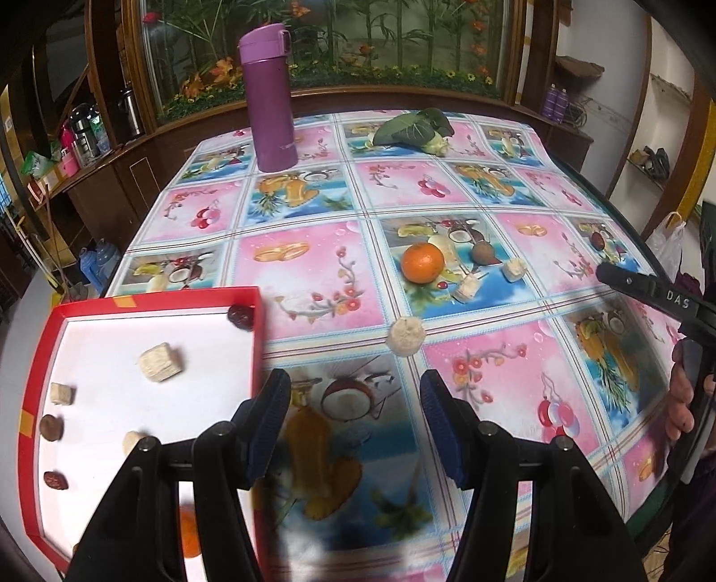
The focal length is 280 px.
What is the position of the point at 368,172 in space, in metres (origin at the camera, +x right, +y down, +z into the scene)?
(0.018, -0.182, 0.354)

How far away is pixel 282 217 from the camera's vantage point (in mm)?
290

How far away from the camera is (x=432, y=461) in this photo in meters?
0.14

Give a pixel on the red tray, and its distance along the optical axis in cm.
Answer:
(257, 340), 17.4 cm

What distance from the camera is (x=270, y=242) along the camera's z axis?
0.26 meters

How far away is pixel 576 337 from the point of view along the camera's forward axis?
192mm

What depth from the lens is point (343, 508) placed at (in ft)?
0.42

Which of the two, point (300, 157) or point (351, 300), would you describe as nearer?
point (351, 300)

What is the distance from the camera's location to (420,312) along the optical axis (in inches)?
8.35

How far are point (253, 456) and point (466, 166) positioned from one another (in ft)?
1.51

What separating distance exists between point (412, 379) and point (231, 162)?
1.455ft

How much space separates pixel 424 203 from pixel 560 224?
8.04 inches

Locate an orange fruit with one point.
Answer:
(188, 528)

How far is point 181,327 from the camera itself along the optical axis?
19.4cm

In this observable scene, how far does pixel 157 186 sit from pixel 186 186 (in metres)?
1.11

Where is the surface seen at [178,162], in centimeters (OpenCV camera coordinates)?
(-87.5, -69.4, 103.2)

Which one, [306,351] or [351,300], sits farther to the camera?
[351,300]

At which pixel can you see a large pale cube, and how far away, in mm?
(160, 361), 152 mm

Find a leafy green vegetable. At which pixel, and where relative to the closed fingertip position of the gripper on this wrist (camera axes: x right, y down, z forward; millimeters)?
[413, 127], offset (96, -321, 249)

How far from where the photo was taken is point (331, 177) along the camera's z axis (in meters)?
0.34

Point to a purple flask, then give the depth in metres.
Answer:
(269, 98), 0.278 metres

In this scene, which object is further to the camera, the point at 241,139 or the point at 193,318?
the point at 241,139

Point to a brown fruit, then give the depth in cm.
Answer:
(483, 252), 23.0 cm
